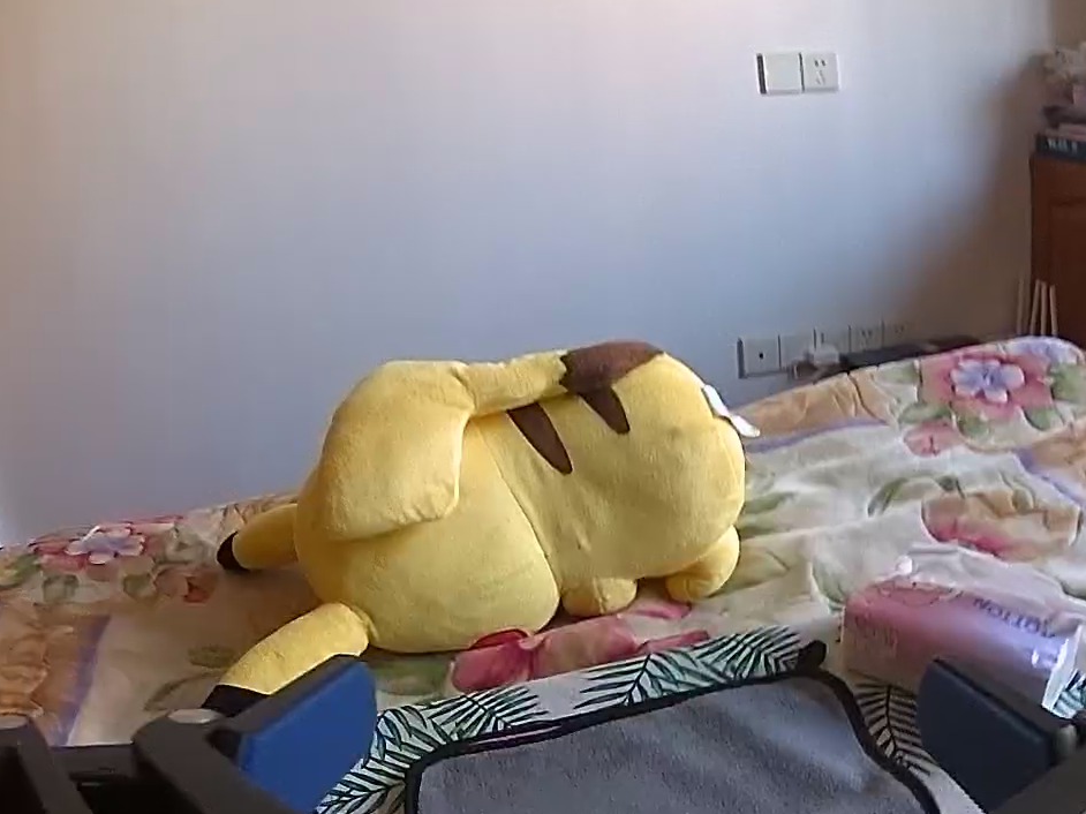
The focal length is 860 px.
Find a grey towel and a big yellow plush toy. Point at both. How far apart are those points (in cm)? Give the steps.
Grey towel: at (737, 792), depth ≈ 48.4 cm
Big yellow plush toy: at (468, 500), depth ≈ 65.9 cm
Difference across the image ≈ 25.6 cm
Depth difference = 65.9 - 48.4 = 17.5 cm
Total distance = sqrt(difference across the image^2 + depth difference^2) = sqrt(25.6^2 + 17.5^2) = 31.0 cm
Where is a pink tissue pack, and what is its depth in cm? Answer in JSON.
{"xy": [904, 625], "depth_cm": 55.1}
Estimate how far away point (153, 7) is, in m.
1.230
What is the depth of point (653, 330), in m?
1.740
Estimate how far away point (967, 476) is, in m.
0.872
